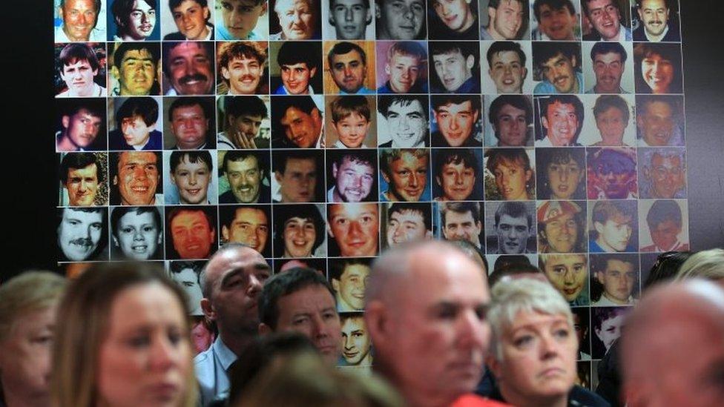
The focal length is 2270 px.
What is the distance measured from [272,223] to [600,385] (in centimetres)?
226

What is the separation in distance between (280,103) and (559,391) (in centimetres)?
467

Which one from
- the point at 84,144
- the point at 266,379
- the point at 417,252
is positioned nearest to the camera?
the point at 266,379

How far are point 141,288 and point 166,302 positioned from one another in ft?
0.23

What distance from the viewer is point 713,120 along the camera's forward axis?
11484 millimetres

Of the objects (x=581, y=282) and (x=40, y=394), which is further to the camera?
(x=581, y=282)

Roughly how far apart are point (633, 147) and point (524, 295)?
4.86 m

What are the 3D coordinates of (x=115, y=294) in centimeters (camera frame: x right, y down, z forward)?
(-57, 21, 521)

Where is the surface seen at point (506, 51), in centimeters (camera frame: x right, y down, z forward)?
(70, -74, 1108)

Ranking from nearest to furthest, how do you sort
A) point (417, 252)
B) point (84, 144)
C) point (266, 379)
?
point (266, 379) < point (417, 252) < point (84, 144)

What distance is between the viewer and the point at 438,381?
5.37 m

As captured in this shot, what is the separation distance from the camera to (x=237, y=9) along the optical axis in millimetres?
10766

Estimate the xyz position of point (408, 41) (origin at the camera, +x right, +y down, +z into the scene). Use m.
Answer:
(0.22, -0.78, 10.96)

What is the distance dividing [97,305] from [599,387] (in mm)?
4214

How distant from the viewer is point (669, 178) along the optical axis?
446 inches

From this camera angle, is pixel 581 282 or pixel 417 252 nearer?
pixel 417 252

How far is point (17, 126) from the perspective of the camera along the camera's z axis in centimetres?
1057

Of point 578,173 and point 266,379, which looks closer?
point 266,379

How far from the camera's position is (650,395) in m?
4.13

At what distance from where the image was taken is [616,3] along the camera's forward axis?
11.3 m

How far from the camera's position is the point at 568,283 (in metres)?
11.1

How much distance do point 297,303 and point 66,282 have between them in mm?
1467

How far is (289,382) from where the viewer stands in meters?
3.69
